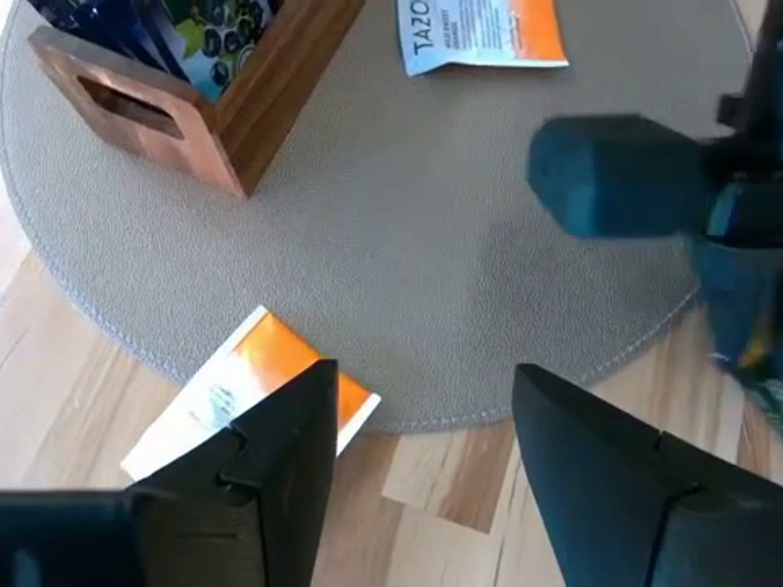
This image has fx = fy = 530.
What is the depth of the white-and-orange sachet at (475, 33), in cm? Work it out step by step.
Real size ~ 8.3 cm
Edges: (398, 38), (559, 29)
Apparent size = sqrt((559 - 398)**2 + (38 - 29)**2) = 161 px
Distance = focal length * real size / apparent size = 530 * 8.3 / 161 = 27.3 cm
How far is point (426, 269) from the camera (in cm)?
23.3
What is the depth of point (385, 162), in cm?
24.8
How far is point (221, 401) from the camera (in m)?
0.208
